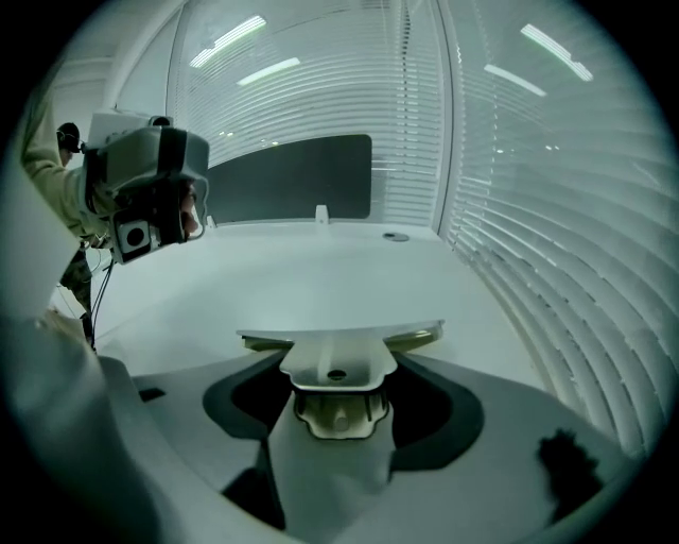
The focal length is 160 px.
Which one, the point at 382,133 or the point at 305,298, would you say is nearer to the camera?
the point at 305,298

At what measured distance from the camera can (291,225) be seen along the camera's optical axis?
0.505 metres

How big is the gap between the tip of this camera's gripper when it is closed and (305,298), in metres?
0.109

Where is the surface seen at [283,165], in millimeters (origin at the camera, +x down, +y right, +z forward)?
(-322, -177, 431)

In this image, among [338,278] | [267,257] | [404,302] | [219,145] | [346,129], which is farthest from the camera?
[219,145]

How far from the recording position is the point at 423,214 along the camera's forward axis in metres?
0.470

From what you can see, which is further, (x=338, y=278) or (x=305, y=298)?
(x=338, y=278)

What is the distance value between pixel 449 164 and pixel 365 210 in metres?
0.291

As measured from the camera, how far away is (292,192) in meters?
0.477

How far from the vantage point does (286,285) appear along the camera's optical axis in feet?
0.774

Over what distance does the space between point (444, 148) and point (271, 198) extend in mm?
565

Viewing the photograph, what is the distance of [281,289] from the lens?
225mm

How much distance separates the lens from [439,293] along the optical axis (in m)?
0.203

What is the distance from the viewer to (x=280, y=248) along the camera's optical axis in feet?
1.184

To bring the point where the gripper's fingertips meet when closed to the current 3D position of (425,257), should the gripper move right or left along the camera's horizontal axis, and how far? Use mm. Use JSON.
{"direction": "right", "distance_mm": 183}

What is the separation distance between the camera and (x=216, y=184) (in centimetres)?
50.1

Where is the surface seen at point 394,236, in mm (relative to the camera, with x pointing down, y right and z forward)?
(-86, 140, 403)

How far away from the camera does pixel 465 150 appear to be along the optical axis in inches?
12.27

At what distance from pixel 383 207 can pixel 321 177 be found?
0.694ft

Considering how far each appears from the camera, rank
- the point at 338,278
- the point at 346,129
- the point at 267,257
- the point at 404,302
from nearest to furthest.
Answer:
the point at 404,302 < the point at 338,278 < the point at 267,257 < the point at 346,129

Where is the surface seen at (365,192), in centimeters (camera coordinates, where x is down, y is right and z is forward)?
(-22.2, 7.2, 43.8)

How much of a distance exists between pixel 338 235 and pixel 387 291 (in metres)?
0.247

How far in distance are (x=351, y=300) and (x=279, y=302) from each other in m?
0.094

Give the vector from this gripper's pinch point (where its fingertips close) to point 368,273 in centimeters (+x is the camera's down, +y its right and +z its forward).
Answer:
(-4.6, 5.2, 14.9)

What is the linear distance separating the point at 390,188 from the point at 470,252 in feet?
0.950

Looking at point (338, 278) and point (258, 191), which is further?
point (258, 191)
